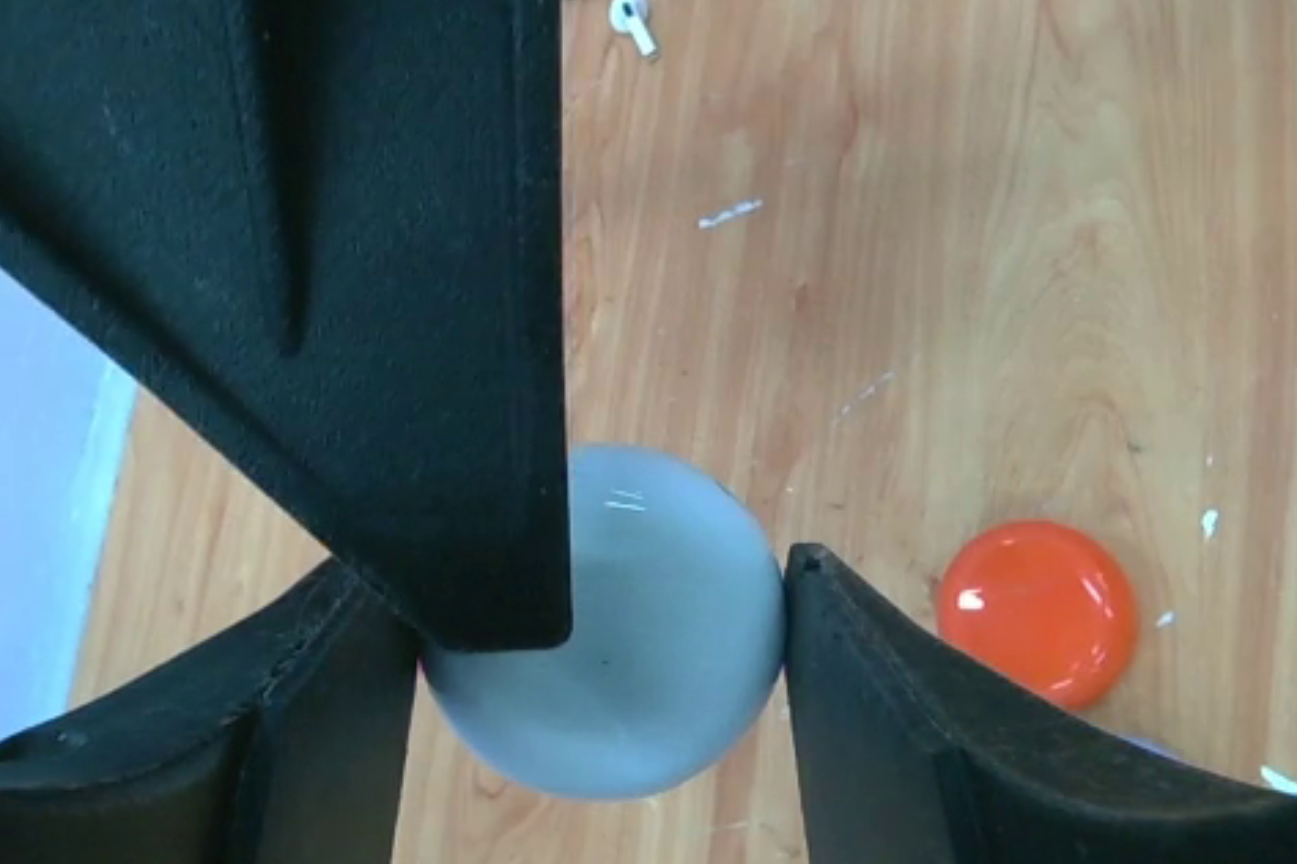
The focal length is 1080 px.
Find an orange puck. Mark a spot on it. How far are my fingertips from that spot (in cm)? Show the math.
Where the fingertips would meet: at (603, 552), depth: about 14.9 cm
Orange puck: at (1035, 599), depth: about 26.5 cm
Forward = object depth - fingertip depth = 26.5 - 14.9 = 11.6 cm
Right of the fingertips: about 10.7 cm
Down from the fingertips: about 2.6 cm
Total distance = sqrt(forward^2 + right^2 + down^2) = sqrt(11.6^2 + 10.7^2 + 2.6^2) = 16.0 cm
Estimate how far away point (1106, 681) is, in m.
0.256
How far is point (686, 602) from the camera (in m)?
0.131
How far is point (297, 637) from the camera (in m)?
0.101
